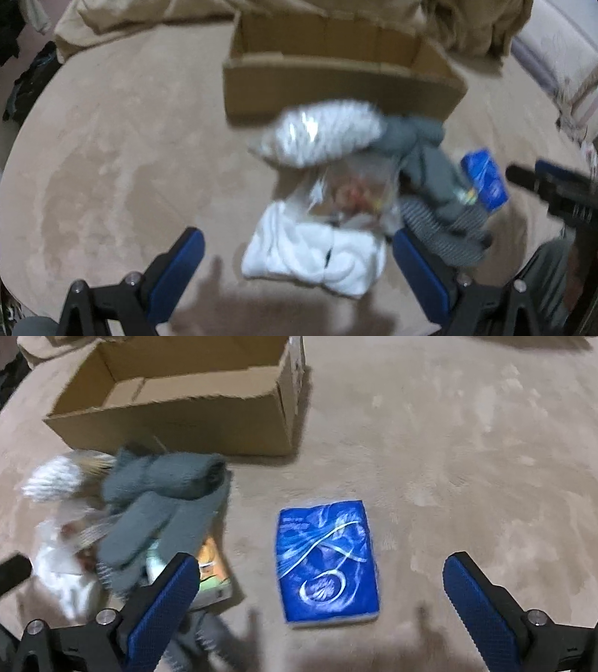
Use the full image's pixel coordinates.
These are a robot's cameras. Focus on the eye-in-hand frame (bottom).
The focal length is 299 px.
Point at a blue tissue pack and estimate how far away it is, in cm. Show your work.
Location: (327, 565)
Opposite edges: (275, 571), (373, 557)
Span in pixels = √((373 - 275)² + (571 - 557)²) = 99 px
Real span ≈ 5.8 cm
Distance from the camera = focal length · real span / span in pixels = 299 · 5.8 / 99 = 17.5 cm
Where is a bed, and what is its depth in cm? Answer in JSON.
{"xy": [519, 465], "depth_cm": 21.2}
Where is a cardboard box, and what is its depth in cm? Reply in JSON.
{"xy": [191, 402], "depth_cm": 17.9}
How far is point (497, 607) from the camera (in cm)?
7.0
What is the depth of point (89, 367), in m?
0.25
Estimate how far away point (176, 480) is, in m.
0.18
